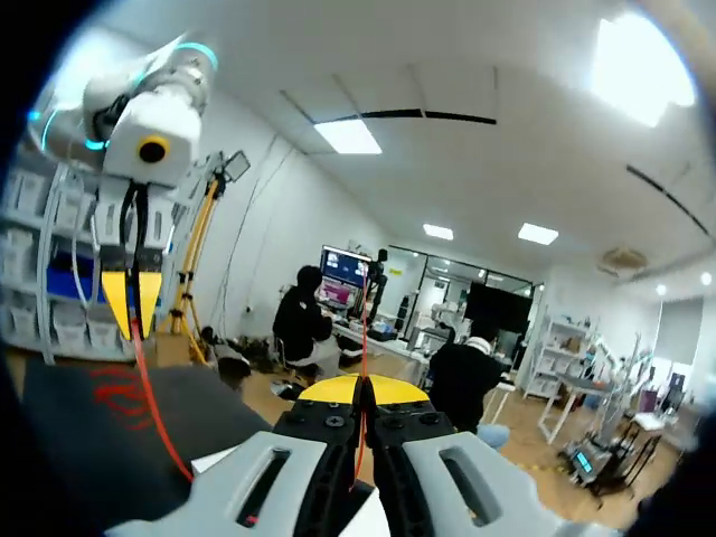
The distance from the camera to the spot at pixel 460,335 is 2.73 metres.
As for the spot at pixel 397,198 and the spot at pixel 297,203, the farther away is the spot at pixel 397,198.
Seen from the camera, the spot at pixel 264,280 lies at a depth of 2.87 metres.
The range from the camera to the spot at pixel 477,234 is 3.97 metres.
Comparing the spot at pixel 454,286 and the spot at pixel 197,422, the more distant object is the spot at pixel 454,286.
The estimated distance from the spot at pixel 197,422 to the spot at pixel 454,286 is 5.28 metres.
